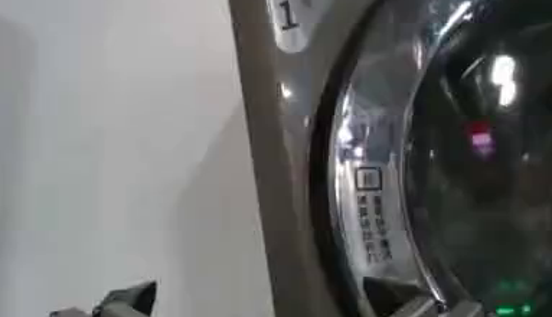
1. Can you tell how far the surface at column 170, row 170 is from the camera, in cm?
128 cm
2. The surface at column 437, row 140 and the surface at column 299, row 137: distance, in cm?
14 cm
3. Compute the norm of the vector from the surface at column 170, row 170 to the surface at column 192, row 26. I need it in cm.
41 cm
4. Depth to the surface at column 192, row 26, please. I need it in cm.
133 cm
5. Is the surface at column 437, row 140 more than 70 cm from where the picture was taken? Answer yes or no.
No
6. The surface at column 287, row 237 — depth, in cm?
50 cm
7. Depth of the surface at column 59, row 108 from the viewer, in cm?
133 cm
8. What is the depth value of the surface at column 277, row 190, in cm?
51 cm
